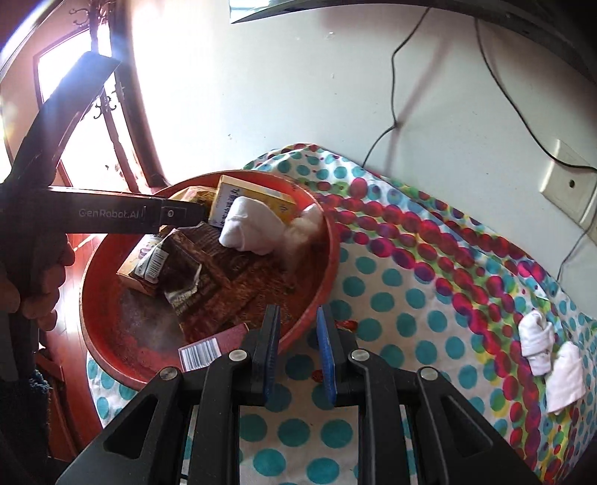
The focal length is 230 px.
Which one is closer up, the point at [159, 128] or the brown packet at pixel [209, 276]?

The brown packet at pixel [209, 276].

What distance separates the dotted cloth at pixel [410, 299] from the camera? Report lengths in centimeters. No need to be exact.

22 centimeters.

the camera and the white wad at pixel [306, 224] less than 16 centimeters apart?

No.

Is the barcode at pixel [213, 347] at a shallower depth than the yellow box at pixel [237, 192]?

Yes.

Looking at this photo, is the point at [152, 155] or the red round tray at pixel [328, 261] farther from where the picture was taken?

The point at [152, 155].

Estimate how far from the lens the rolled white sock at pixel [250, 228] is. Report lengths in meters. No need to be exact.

0.20 meters.

